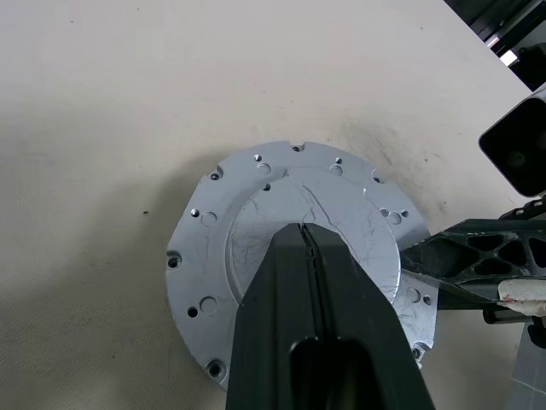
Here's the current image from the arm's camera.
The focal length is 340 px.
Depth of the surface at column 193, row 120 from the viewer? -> Approximately 16.1 centimetres.
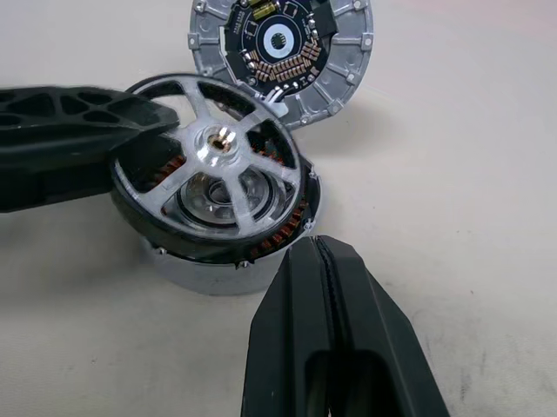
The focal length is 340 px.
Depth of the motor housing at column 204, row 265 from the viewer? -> Approximately 13.4 centimetres.
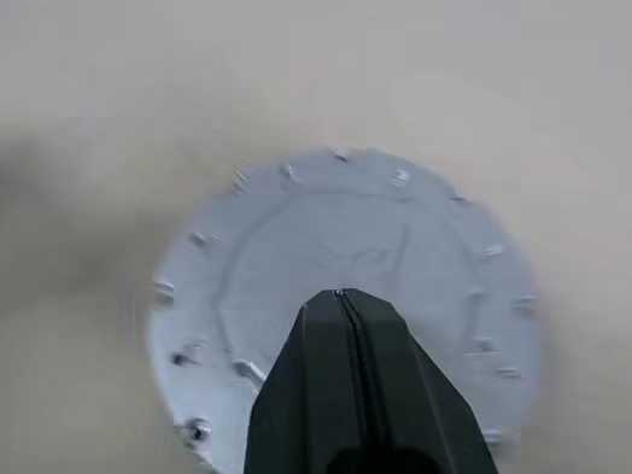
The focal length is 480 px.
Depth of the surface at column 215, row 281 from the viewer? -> Approximately 10.8 centimetres.
